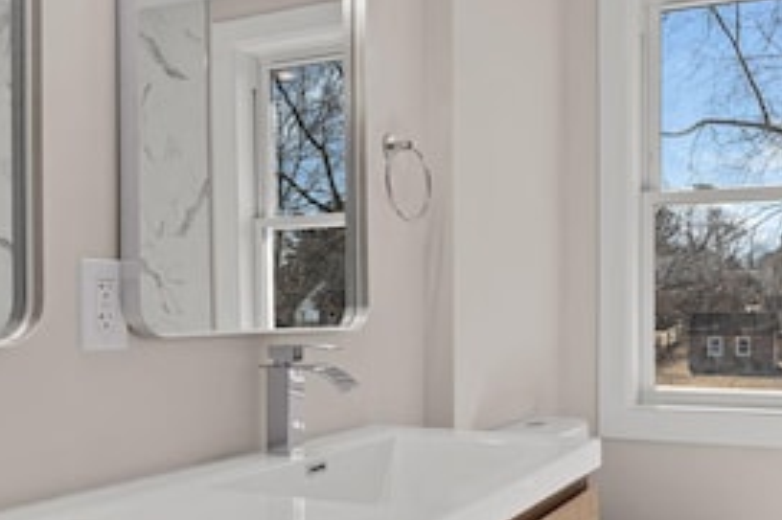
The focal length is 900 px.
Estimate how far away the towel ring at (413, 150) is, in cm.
202.0
